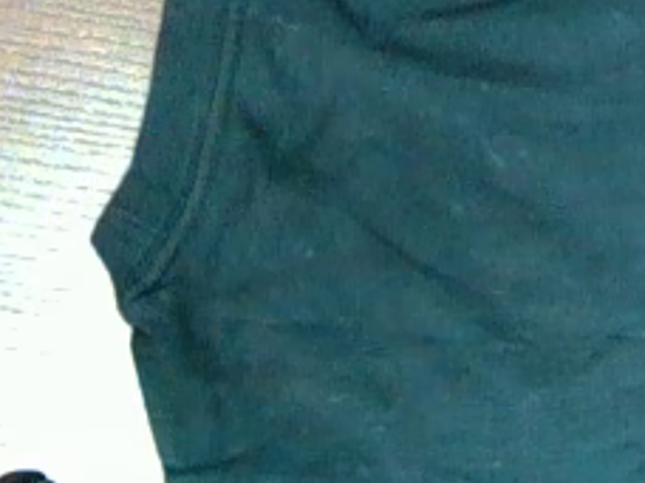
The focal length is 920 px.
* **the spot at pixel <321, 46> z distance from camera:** 274 mm
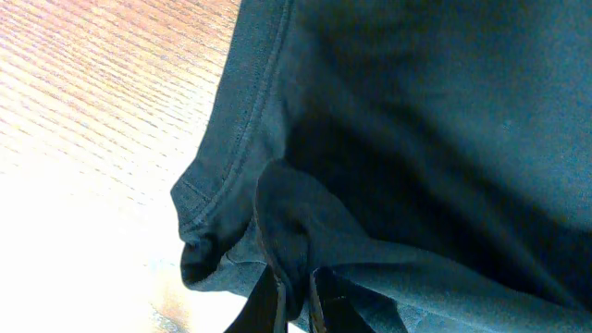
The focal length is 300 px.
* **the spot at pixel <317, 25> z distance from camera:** 132 mm
